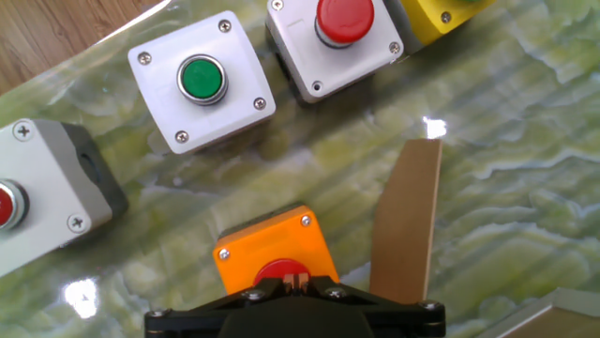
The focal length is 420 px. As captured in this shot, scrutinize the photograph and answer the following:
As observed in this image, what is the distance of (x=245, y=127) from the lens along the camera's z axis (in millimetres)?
273

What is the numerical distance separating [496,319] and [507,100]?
18.8cm

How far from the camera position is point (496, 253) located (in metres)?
0.366

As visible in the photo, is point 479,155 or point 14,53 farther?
point 14,53

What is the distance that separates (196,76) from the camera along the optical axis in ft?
0.818

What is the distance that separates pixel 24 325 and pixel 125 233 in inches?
4.02

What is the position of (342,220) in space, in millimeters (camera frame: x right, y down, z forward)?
(33, 45, 350)

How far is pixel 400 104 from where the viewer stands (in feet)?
1.159

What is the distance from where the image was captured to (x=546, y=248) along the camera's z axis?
0.371 meters

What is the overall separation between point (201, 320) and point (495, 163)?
1.041ft

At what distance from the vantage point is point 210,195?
0.337m

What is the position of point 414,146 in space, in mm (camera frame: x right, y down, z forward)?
(89, -14, 335)

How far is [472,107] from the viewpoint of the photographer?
0.360 metres

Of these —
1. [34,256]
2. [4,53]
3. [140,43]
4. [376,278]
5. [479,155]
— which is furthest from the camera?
[4,53]

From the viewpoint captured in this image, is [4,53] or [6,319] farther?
[4,53]

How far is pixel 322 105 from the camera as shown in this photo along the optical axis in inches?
13.61

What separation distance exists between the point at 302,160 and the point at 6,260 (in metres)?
0.206

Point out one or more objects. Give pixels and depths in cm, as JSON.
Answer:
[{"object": "yellow box", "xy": [439, 14], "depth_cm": 28.7}, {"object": "orange box", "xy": [267, 246], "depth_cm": 28.0}, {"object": "red cap", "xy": [344, 22], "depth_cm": 24.8}, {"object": "green cap", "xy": [202, 80], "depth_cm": 25.0}, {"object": "grey box", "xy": [42, 192], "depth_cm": 24.5}, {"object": "flat light-brown wooden stick", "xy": [409, 221], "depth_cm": 29.4}]
